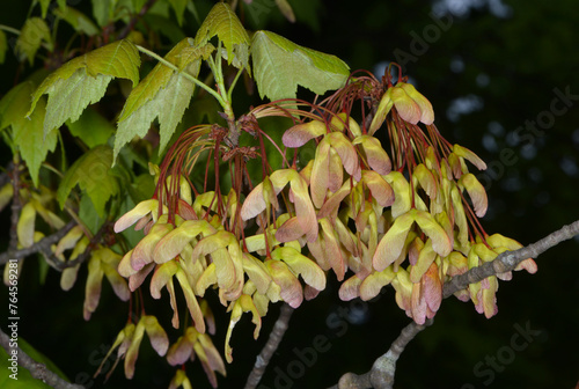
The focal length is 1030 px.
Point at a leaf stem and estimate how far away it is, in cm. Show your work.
Location: (183, 74)
Opposite edges: (136, 45), (226, 104)
Apparent size = sqrt((226 - 136)**2 + (104 - 45)**2) = 108 px
Physical size ~ 4.0 cm
Depth = focal length * physical size / apparent size = 1030 * 4.0 / 108 = 38.1 cm
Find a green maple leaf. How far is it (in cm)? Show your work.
Location: (161, 95)
Opposite edges: (115, 158), (204, 44)
Apparent size = sqrt((204 - 115)**2 + (158 - 44)**2) = 145 px
Physical size ~ 5.4 cm
Depth = focal length * physical size / apparent size = 1030 * 5.4 / 145 = 38.4 cm
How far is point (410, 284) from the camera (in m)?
0.378
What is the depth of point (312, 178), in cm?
35.8
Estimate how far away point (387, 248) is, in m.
0.360
